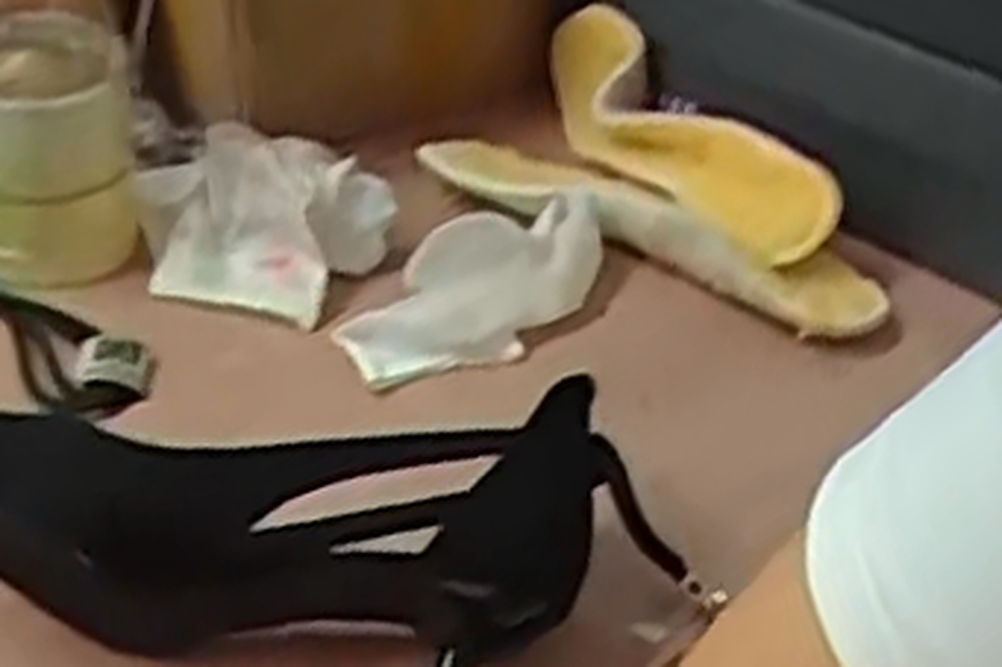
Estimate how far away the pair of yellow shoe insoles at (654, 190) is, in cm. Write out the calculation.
Edges: (434, 142), (874, 329)
Actual span: about 21.7 cm
Apparent span = sqrt((874 - 434)^2 + (329 - 142)^2) = 478 px
Focal length: about 1660 px
Depth = focal length * actual span / apparent span = 1660 * 21.7 / 478 = 75.4 cm
